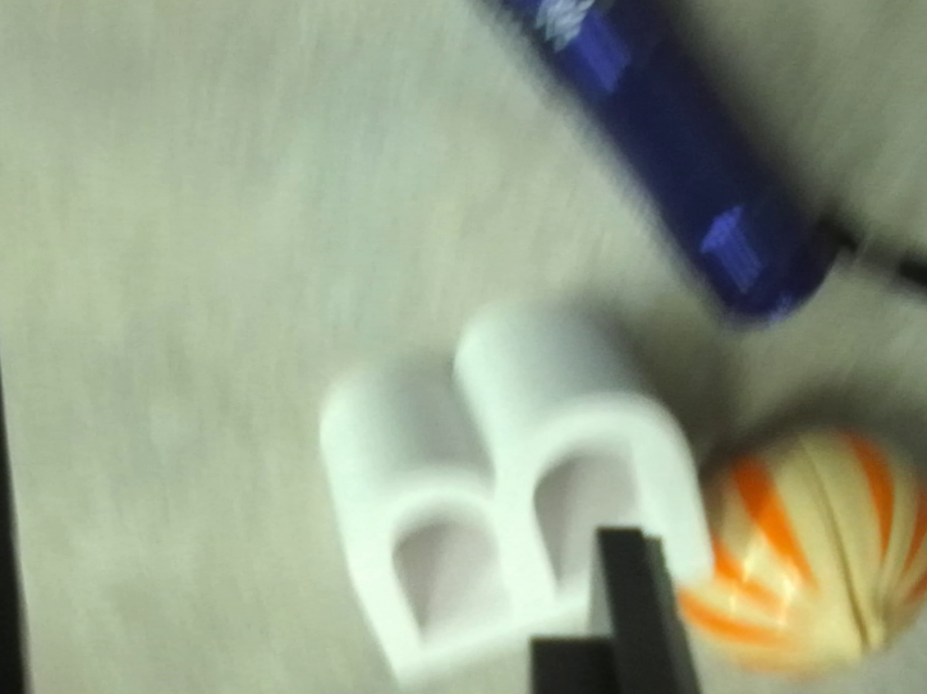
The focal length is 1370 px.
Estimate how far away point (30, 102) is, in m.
0.221
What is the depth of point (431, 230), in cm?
24.8
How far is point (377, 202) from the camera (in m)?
0.243
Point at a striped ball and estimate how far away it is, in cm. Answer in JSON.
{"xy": [820, 550], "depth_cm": 26.0}
